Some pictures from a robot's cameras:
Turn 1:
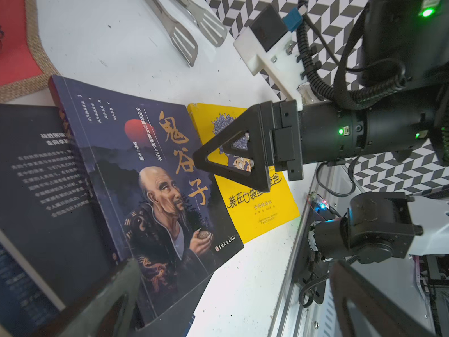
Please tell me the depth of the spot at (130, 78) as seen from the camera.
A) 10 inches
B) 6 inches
A

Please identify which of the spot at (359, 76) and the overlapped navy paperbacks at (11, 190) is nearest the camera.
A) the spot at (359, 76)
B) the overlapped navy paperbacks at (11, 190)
B

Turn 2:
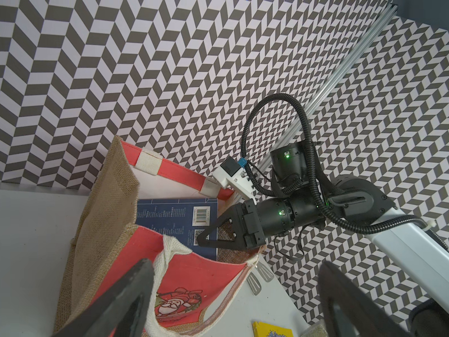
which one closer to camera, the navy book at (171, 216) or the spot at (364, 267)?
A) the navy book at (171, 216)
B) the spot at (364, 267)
A

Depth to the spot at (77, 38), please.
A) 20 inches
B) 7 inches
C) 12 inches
C

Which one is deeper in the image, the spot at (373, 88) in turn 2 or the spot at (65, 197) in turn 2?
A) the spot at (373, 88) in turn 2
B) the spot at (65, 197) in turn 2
A

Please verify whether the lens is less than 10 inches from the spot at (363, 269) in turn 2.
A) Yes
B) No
B

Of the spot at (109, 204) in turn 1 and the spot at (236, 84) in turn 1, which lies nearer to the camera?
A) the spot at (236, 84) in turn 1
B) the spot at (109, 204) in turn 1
B

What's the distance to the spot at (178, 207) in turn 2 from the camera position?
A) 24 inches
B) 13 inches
B

